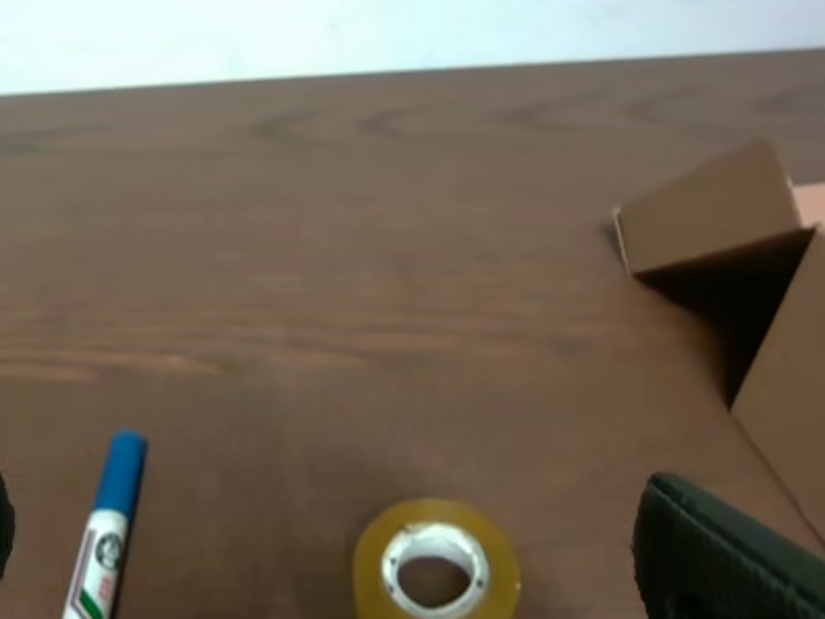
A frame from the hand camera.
**Splitting the photo into two halves along a vertical line through the gripper, is the tape missing from the right or left part?**
left

**In the camera's view, would moving the gripper a little to the left bring it sideways nearer to the tape?**
no

